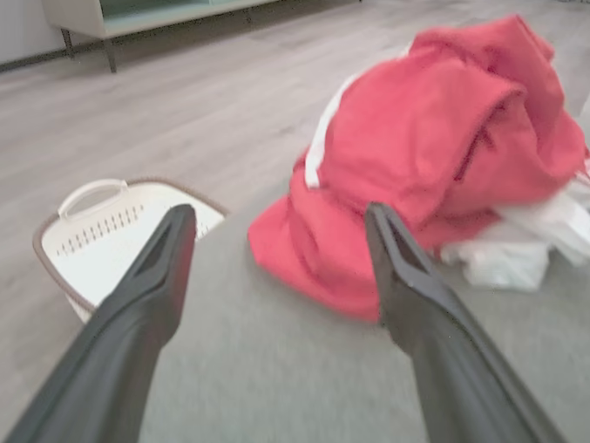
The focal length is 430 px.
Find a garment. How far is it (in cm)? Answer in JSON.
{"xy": [454, 139], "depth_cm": 20.9}
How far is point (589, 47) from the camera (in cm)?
196.9
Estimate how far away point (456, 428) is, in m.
0.060
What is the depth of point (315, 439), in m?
0.175
